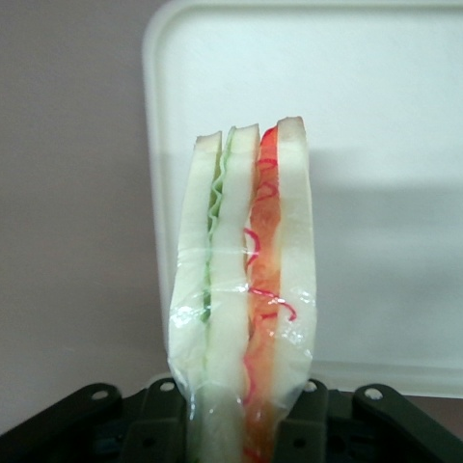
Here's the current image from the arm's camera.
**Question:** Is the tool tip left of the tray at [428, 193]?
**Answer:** yes

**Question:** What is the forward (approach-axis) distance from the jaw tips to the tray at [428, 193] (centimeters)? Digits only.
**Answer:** 9.9

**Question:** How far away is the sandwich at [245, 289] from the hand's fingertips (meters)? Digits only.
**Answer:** 0.060

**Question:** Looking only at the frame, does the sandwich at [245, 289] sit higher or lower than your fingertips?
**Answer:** higher

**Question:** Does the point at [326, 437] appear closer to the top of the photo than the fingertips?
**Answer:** no

